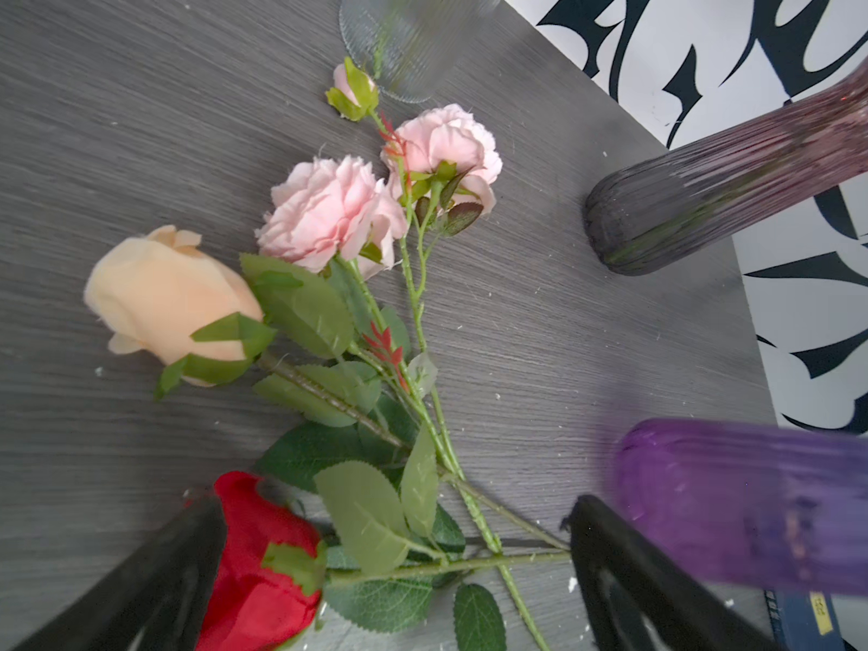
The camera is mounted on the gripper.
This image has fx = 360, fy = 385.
Query: If this photo were mirrored left-to-right, would the red rose at x=261, y=608 then appear to the left of the purple vase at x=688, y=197?
A) no B) yes
Result: A) no
Query: Pushed sideways the long way to the frame's border, which border does the purple vase hit, right or left?
A) left B) right
Result: A) left
Query: From the wrist camera's view, if the gripper slides left, is it moving toward or away from the red rose at x=261, y=608?
A) away from B) toward
Result: B) toward
